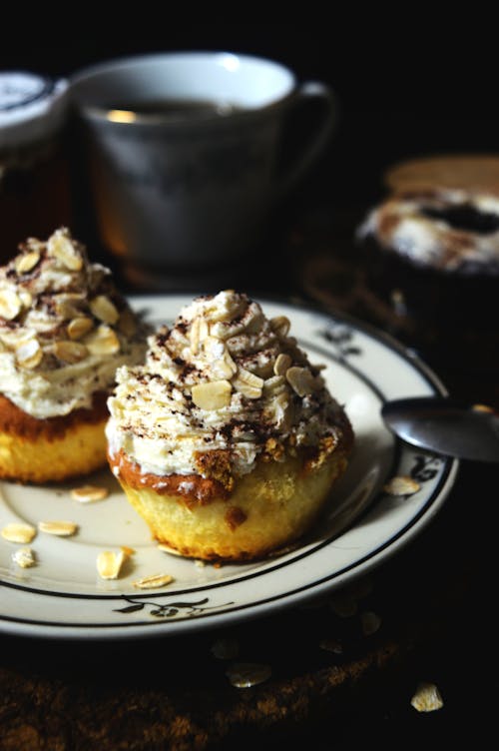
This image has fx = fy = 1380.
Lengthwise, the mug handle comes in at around 56mm.
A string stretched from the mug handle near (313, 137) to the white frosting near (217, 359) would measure 269mm.
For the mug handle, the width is 22mm.
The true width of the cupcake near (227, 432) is 69mm.
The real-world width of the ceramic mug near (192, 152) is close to 97mm.
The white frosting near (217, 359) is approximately 61mm in width.
